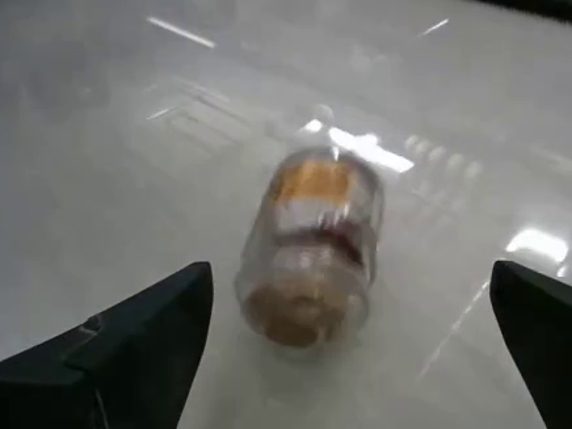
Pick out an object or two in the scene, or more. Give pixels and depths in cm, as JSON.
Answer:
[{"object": "jar", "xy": [312, 245], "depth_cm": 11.4}]

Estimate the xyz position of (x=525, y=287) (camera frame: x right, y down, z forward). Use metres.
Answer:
(0.052, 0.016, 0.088)

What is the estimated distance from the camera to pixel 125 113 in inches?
9.73

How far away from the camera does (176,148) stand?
221 mm

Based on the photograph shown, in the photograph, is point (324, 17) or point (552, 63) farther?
point (324, 17)

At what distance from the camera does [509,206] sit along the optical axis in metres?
0.184

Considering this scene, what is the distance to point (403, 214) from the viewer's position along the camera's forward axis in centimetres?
18.1

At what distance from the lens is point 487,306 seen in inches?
5.73

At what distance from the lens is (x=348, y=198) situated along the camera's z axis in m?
0.127

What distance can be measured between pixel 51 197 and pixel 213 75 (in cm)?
13.3

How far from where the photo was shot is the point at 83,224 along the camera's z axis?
180 mm

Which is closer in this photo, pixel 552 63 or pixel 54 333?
pixel 54 333

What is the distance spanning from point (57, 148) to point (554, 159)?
0.832 ft

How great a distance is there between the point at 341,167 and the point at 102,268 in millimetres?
96

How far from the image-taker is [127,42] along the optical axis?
1.068ft

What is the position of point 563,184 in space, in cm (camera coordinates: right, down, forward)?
(13.4, -1.5, 19.5)

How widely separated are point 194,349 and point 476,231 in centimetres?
12.8

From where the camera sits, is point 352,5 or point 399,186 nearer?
point 399,186
